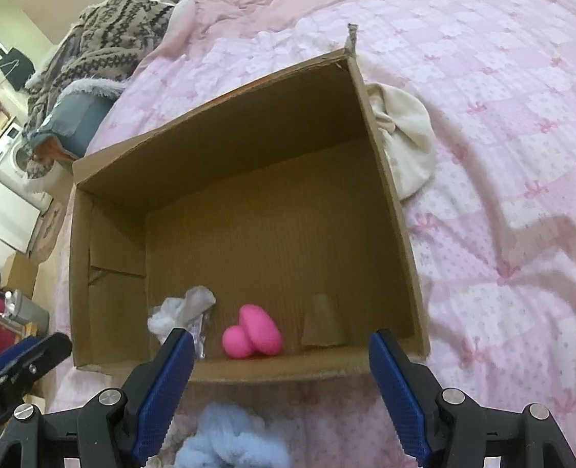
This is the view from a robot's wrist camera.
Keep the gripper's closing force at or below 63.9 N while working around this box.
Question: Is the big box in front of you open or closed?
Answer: Open

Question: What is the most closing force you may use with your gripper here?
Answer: You may use at most 63.9 N of closing force.

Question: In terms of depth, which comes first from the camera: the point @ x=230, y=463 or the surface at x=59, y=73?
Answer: The point @ x=230, y=463.

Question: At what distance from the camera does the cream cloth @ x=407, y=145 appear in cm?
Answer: Roughly 29.1 cm.

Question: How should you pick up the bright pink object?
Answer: Lower the open jaws around its rounded body and squeeze gently, keeping clear of the box walls.

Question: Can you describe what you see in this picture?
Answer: An open brown box holding a bright pink object and a few other small items sits on pale pink patterned fabric, with black gripper fingers at the bottom edge and some clutter at the upper left.

